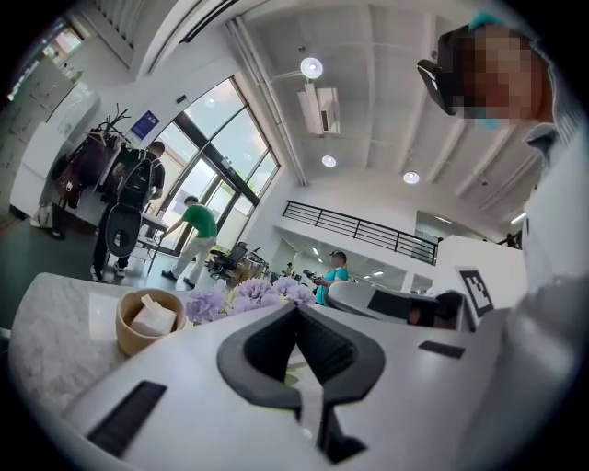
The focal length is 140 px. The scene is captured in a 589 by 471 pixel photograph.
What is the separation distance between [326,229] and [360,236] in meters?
1.38

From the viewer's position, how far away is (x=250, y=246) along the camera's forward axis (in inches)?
203.37

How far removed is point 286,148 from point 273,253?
480.9cm

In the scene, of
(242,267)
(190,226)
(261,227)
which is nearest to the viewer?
(190,226)

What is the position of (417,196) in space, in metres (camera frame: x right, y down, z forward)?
(5.470, -1.704, 4.922)

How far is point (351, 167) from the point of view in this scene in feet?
19.91

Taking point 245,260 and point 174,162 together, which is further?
point 245,260

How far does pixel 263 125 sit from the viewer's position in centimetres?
393.2

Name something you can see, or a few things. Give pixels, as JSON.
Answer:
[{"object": "flowers", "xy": [248, 296]}]

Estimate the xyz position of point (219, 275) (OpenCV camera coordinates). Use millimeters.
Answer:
(-2142, 1172, 3593)

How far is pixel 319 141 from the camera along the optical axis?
5.34m

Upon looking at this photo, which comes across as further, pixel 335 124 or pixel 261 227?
pixel 261 227

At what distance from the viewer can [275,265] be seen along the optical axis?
7268 mm

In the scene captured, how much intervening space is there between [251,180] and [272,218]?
1839mm

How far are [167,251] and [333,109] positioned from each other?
19.862 ft

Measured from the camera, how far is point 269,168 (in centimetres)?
538.3

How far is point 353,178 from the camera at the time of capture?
19.702ft

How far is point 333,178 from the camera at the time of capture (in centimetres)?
632.7
